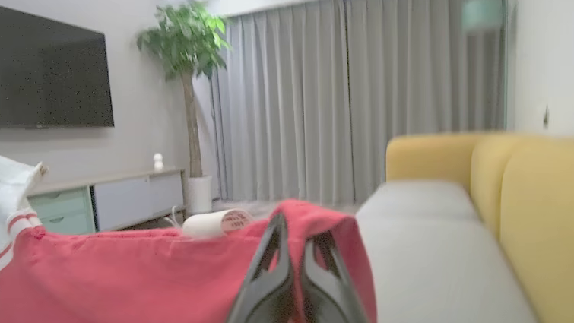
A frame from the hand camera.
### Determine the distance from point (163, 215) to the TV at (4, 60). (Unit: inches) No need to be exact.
58 inches

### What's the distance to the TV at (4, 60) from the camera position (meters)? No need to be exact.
2.23 meters

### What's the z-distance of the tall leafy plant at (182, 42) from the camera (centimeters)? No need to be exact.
341 centimeters

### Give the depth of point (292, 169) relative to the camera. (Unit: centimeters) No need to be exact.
402 centimeters

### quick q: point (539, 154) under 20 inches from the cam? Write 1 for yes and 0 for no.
0

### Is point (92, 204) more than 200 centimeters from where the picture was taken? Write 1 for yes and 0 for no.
1

